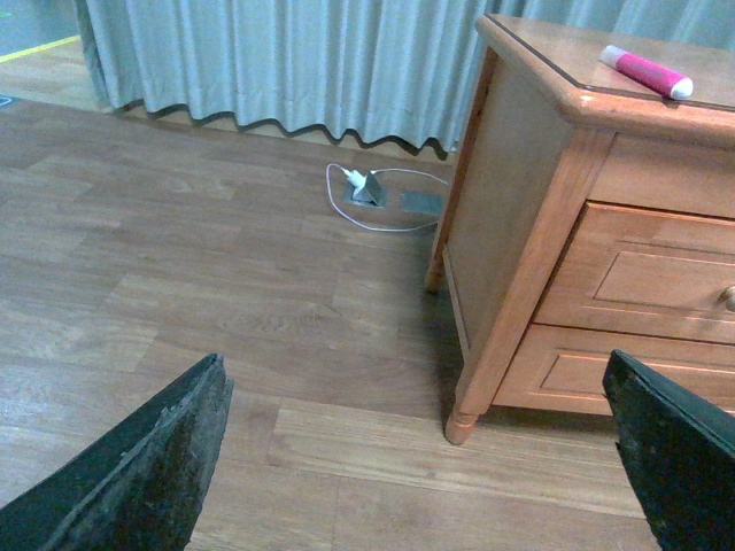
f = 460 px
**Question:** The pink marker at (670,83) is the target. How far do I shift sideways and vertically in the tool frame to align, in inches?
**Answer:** right by 8.6 inches, up by 1.0 inches

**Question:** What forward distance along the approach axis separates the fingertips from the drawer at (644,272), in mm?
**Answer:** 322 millimeters

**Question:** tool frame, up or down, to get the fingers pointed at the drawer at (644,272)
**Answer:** down

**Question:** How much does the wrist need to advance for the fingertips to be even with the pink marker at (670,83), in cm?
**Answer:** 29.2 centimeters

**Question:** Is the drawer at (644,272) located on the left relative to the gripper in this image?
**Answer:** no

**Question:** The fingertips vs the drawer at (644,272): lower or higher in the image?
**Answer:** lower

